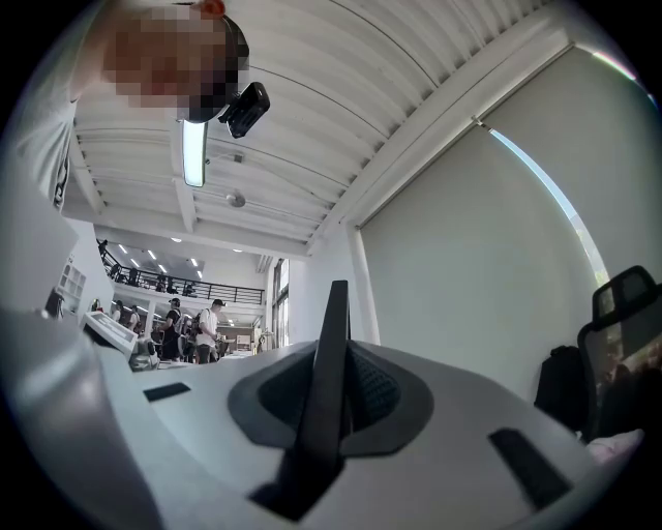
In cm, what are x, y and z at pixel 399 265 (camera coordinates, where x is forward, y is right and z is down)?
(145.9, 65.1, 1.2)

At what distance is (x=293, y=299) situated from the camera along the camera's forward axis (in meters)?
3.48

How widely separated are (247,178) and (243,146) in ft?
1.34

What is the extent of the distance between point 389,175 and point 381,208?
1.342ft

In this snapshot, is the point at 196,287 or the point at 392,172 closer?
the point at 392,172

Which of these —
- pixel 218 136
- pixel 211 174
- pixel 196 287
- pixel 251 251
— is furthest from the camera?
pixel 196 287

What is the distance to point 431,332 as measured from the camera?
106.1 centimetres

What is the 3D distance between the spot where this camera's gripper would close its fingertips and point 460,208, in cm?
144.6

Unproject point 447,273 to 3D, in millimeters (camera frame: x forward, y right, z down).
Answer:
(1053, 882, 73)

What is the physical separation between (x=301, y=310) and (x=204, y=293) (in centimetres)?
641.9

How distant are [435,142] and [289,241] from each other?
8.471 ft

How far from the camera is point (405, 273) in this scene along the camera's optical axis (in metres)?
1.38

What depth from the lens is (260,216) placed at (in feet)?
7.26

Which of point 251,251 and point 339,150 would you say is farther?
point 251,251

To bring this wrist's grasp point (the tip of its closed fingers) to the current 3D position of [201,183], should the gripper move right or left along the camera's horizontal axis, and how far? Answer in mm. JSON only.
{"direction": "left", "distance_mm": 1323}

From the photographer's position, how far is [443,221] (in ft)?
3.71

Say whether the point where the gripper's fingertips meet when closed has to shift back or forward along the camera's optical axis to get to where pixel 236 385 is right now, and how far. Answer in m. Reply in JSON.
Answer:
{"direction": "back", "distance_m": 0.051}

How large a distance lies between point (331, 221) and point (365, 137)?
1.18 m

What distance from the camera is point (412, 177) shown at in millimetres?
1412

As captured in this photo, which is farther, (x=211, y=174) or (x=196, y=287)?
(x=196, y=287)

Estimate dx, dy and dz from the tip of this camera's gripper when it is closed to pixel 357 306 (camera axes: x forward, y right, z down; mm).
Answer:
(1468, 258, 387)

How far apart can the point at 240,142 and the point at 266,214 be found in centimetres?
110.1

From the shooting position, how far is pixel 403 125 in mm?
1213

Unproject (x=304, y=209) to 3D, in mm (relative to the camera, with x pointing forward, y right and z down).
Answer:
(2214, -419, -805)

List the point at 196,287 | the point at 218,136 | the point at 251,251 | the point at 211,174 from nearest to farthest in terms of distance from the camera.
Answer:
the point at 218,136
the point at 211,174
the point at 251,251
the point at 196,287

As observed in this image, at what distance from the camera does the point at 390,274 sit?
1533 millimetres

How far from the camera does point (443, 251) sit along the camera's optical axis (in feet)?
3.63
